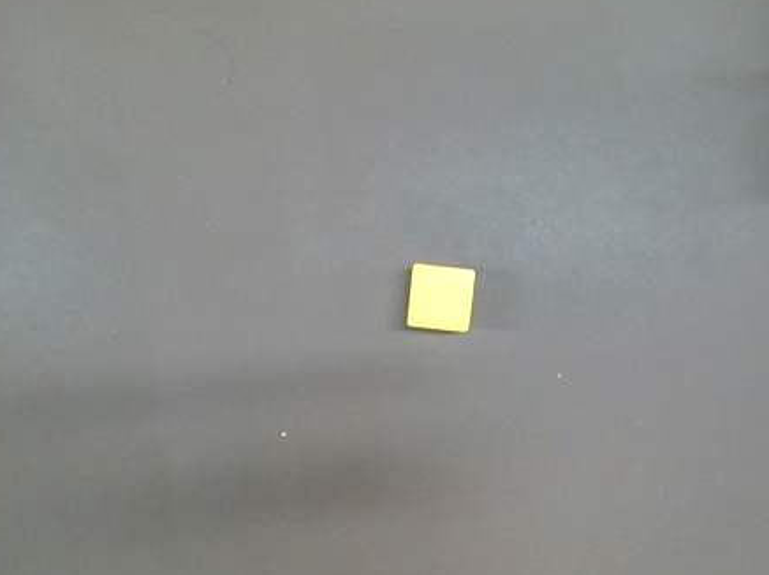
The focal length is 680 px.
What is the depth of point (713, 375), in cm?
58.7
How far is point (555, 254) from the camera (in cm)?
57.5
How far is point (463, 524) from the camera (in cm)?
61.1
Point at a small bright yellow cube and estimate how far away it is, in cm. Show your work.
Location: (440, 301)
Edge pixels: (438, 328), (444, 265)
Size in pixels = sqrt((444 - 438)**2 + (328 - 265)**2) = 63 px
Actual size ~ 5.0 cm
Distance from the camera = focal length * actual size / size in pixels = 680 * 5.0 / 63 = 54.0 cm
